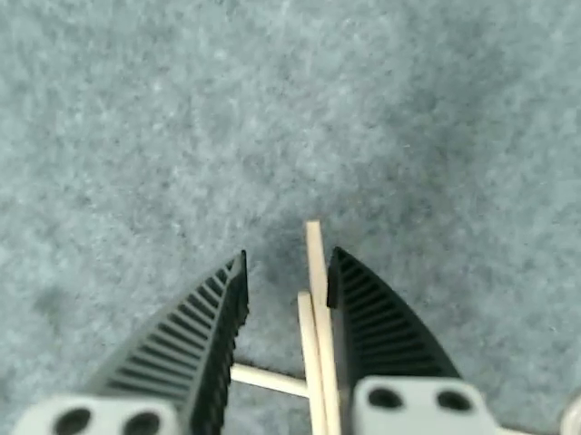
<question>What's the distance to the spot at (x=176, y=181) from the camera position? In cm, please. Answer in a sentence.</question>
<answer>The distance between the lens and the spot at (x=176, y=181) is 13.6 centimetres.</answer>
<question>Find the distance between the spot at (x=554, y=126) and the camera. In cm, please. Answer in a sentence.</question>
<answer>From the lens, the spot at (x=554, y=126) is about 15.4 centimetres away.</answer>
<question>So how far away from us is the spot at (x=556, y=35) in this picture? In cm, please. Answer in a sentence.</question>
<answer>The spot at (x=556, y=35) is at a depth of 14.6 centimetres.</answer>
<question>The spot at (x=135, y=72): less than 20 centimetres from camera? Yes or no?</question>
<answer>yes</answer>
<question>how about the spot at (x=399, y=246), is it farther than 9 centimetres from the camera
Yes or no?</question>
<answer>yes</answer>
